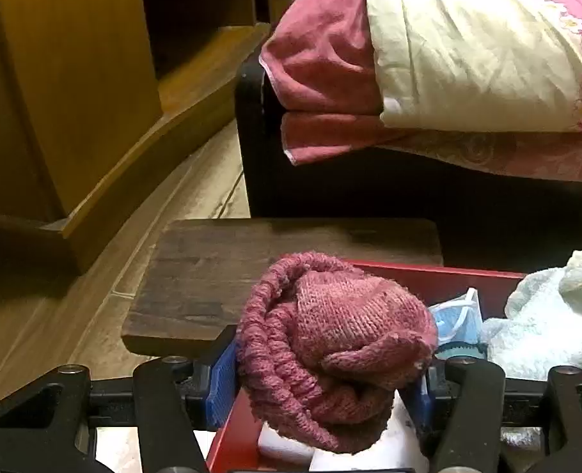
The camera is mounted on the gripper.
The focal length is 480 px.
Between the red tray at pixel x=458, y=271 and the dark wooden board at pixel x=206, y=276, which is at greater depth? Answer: the dark wooden board
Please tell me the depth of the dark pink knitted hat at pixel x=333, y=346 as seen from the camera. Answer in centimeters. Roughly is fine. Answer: approximately 11cm
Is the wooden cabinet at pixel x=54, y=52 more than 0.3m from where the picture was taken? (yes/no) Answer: yes
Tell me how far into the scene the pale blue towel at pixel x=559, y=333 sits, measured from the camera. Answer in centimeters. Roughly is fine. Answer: approximately 20cm
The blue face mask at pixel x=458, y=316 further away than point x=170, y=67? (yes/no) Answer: no
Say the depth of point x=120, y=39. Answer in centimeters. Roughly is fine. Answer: approximately 73cm
